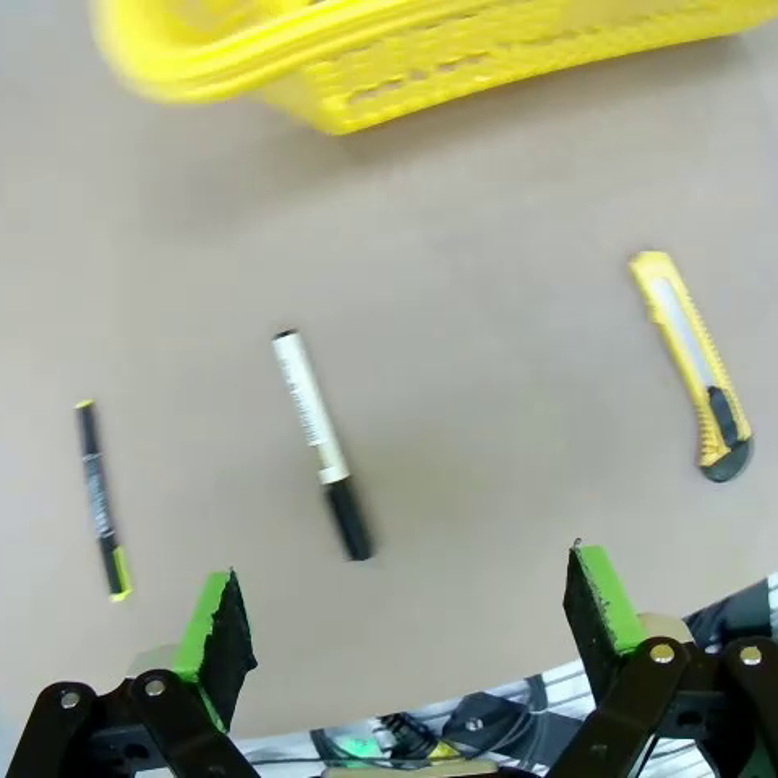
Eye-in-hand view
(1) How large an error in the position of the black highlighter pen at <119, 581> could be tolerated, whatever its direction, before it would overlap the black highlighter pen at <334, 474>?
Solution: 5.0 inches
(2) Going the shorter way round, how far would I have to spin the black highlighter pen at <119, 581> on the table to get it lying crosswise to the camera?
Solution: 84 degrees
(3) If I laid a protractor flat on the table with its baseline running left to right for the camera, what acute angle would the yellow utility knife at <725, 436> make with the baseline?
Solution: 66 degrees
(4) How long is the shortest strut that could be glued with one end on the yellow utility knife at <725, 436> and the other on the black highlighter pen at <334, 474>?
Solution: 7.3 inches
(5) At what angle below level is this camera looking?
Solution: 81 degrees
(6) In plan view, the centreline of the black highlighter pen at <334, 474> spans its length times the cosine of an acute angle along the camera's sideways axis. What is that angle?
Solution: 71 degrees
